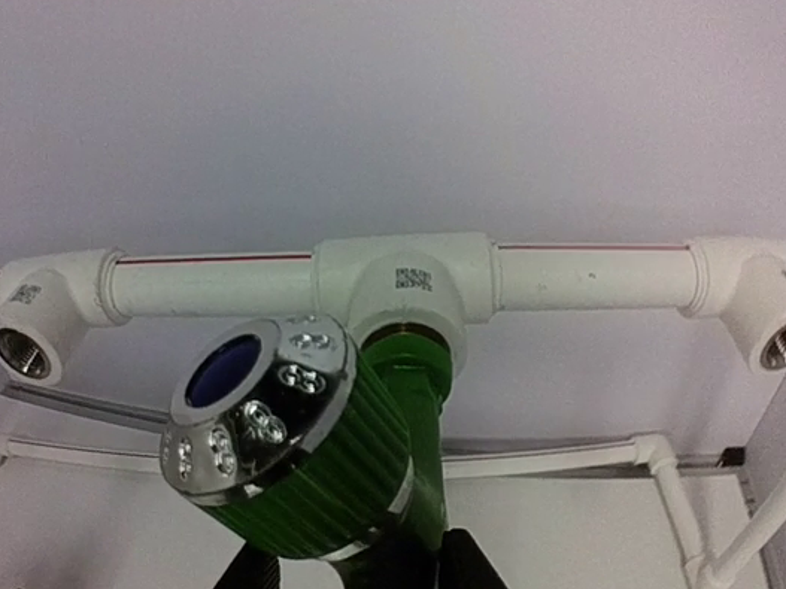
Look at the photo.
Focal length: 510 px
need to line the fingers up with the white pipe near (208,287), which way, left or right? left
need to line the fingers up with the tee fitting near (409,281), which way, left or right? right
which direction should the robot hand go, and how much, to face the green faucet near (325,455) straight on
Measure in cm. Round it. 1 to the left; 3 up
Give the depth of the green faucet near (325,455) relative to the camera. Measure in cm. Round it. 7
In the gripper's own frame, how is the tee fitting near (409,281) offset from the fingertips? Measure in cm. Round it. 1 to the right; 2 up; 8 forward
